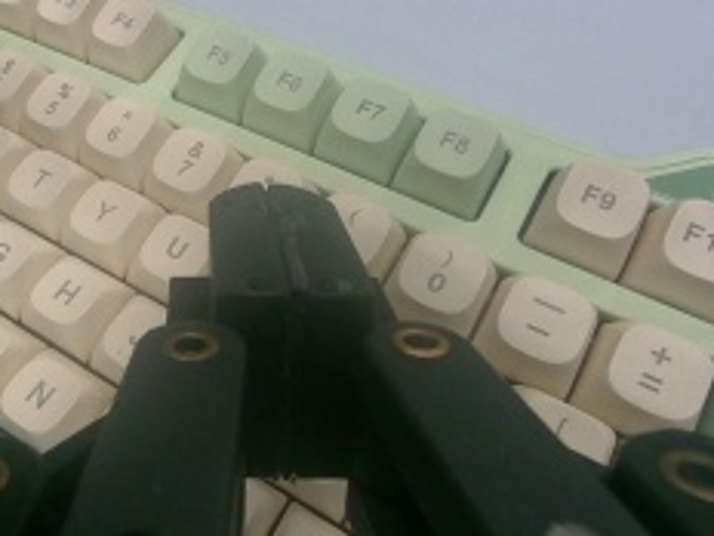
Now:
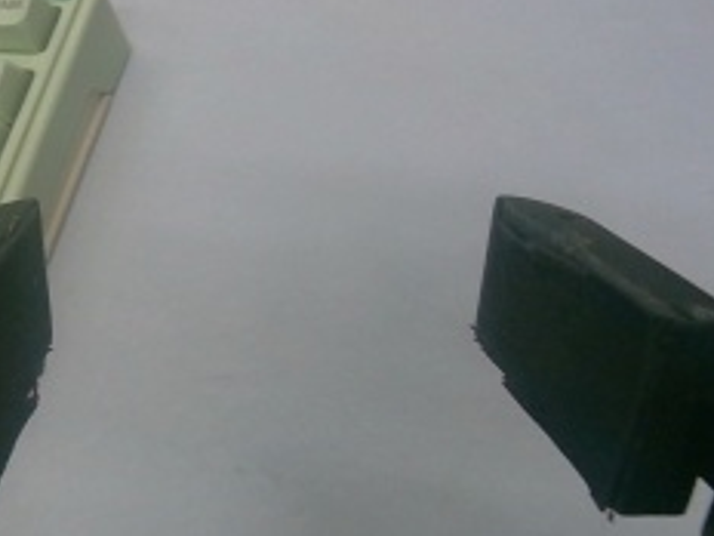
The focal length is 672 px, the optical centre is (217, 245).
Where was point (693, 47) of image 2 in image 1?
out of view
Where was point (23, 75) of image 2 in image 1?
out of view
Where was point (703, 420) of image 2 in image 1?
on the gripper
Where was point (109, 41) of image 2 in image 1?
out of view
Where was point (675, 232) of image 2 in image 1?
out of view
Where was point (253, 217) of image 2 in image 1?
out of view
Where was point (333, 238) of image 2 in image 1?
out of view
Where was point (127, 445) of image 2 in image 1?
out of view
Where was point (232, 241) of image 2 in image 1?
out of view
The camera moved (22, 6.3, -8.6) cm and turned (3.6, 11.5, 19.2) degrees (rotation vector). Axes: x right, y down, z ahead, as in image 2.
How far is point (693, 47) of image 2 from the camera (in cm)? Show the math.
Match in image 1: out of view, so can't triangulate
Estimated depth ≈ 21.0 cm
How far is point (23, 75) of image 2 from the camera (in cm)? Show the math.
Match in image 1: out of view, so can't triangulate
Estimated depth ≈ 19.1 cm
